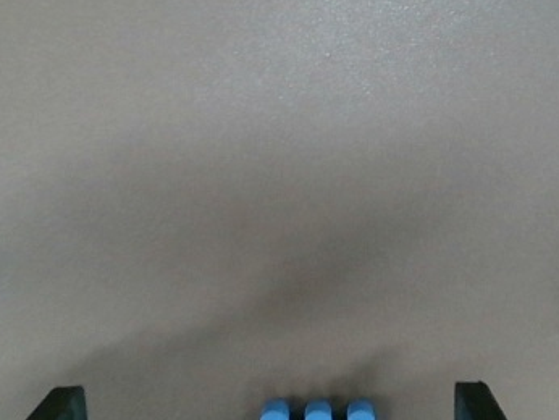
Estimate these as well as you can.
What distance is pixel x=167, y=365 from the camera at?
I'd say 206 millimeters.
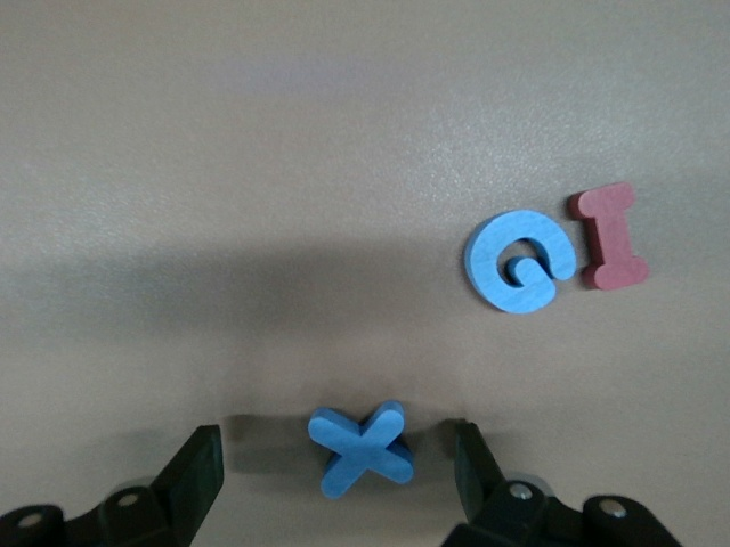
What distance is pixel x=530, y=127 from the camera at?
I'd say 137 millimeters.
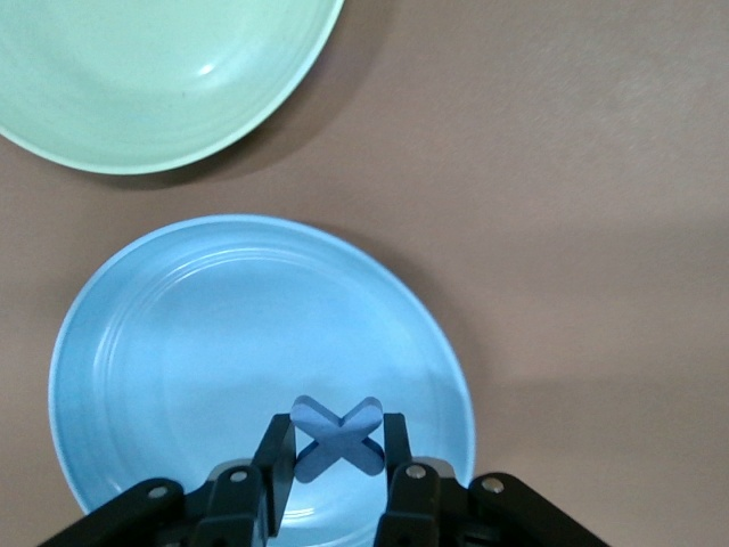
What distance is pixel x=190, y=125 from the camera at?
I'd say 199 millimeters.
